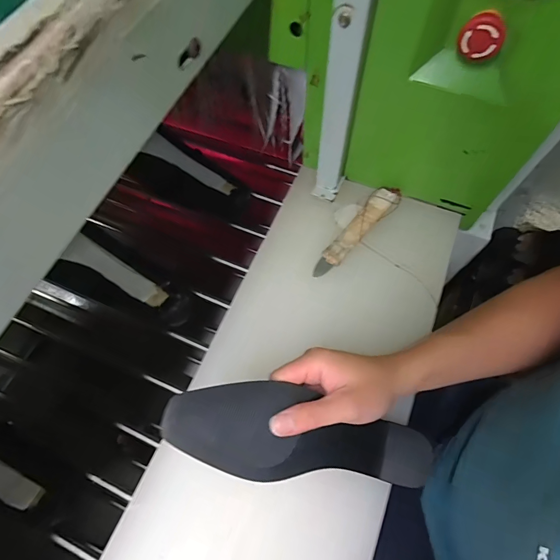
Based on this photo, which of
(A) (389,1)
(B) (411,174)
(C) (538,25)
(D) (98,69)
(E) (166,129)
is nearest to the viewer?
(D) (98,69)

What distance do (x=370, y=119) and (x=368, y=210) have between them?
0.380 ft

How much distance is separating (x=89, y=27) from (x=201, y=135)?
378 mm

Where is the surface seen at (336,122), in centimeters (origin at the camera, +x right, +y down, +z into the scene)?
(6.8, -19.0, 43.7)

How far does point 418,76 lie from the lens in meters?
0.382

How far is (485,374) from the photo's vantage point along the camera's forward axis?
394 mm

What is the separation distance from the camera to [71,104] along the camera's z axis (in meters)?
0.195

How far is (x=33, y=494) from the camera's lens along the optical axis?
400 millimetres

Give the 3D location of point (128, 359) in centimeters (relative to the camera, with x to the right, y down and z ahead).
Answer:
(-28.5, 14.9, 68.5)

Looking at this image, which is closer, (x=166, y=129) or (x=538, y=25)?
(x=538, y=25)

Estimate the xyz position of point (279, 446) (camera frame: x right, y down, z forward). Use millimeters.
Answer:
(0, 150, 327)

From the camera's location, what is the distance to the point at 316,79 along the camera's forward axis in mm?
411

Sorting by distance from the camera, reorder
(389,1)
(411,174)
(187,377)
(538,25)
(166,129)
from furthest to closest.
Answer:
1. (187,377)
2. (166,129)
3. (411,174)
4. (389,1)
5. (538,25)

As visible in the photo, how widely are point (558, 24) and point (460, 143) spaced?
122 millimetres

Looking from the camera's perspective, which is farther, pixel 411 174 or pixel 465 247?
pixel 465 247

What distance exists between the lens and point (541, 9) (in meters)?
0.296

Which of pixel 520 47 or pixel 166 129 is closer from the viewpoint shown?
pixel 520 47

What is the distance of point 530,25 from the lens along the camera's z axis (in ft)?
1.031

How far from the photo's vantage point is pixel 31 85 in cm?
16.6

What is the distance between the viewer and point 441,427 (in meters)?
0.490

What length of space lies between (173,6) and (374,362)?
0.325 metres

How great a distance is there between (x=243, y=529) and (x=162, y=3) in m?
0.459

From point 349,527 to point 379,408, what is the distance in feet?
0.480
